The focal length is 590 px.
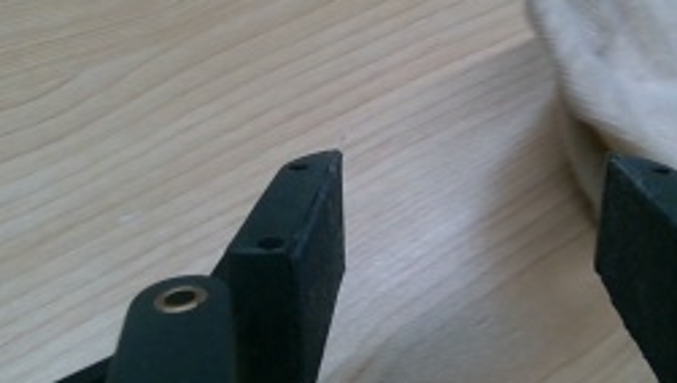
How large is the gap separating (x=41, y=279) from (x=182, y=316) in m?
0.090

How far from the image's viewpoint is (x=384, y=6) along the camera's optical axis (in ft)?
0.631

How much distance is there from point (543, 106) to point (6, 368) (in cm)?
14.5

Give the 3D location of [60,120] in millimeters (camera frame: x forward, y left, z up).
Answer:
(170, 75, 20)

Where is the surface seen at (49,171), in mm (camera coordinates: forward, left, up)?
(160, 73, 5)

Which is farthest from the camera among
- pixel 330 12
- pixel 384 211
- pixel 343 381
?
pixel 330 12

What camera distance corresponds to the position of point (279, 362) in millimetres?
78

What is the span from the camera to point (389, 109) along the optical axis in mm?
166

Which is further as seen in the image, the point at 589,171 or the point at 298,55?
the point at 298,55

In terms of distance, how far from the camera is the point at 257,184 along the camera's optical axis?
15.4 centimetres

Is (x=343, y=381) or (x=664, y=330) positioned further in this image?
(x=343, y=381)

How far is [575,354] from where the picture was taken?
0.123 meters

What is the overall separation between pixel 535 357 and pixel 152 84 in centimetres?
12.8

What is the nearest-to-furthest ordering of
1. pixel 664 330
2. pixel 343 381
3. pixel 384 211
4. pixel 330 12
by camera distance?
pixel 664 330
pixel 343 381
pixel 384 211
pixel 330 12

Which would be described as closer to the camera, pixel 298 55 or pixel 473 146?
pixel 473 146

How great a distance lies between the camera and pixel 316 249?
8.3cm

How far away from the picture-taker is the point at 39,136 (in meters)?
0.167

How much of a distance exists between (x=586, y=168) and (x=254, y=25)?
0.365 ft

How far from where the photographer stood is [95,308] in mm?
138

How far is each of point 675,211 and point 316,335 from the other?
52 mm

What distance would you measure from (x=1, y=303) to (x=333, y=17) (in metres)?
0.119

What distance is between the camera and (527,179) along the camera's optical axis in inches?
5.90

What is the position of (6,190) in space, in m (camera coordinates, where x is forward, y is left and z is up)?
(0.158, 0.082, 0.001)
